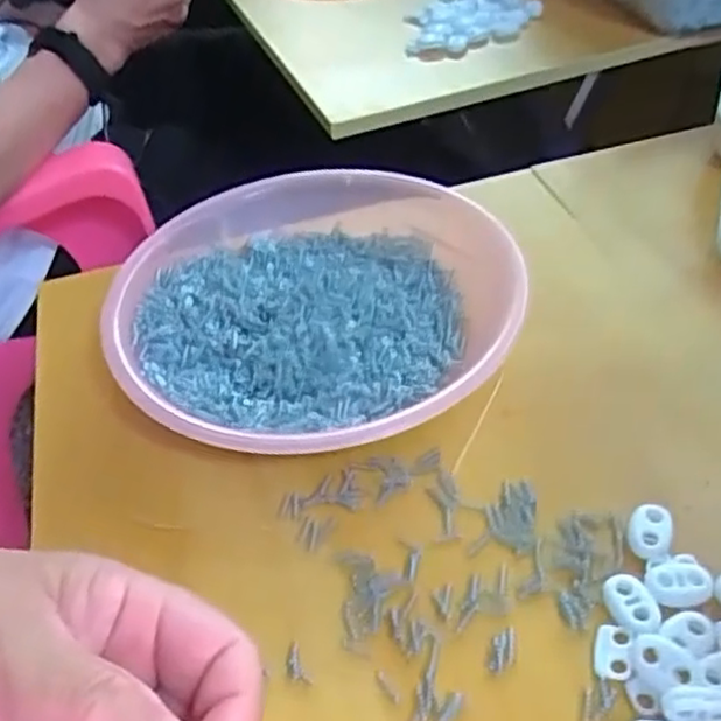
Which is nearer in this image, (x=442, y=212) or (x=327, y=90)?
(x=442, y=212)

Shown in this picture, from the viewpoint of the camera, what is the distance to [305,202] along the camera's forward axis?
0.46 metres

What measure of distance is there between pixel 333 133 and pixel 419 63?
0.378 ft

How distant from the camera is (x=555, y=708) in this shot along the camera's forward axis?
0.26 m

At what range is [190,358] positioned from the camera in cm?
36.0

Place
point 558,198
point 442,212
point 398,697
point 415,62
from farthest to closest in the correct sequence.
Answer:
1. point 415,62
2. point 558,198
3. point 442,212
4. point 398,697

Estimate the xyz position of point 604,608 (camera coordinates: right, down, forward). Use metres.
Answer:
(0.084, 0.085, 0.282)

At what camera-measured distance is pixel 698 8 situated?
1.908ft

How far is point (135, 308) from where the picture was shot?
380mm

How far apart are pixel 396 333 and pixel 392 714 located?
0.17 m

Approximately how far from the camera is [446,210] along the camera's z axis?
432mm

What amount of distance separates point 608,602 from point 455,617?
0.05 m

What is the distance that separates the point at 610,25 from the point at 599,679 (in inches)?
20.79

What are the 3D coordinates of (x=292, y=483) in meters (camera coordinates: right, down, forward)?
(-0.028, 0.051, 0.335)

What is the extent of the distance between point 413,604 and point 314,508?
2.27 inches

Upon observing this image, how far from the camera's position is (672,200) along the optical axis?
470 mm

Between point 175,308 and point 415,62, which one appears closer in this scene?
point 175,308

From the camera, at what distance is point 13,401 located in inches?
31.25

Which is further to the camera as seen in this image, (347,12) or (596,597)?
(347,12)

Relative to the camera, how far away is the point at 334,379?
0.34 meters

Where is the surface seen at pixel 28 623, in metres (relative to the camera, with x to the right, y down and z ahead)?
(-0.078, 0.062, 0.190)

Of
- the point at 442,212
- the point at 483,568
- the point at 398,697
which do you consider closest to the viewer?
the point at 398,697

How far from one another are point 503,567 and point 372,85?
20.28 inches
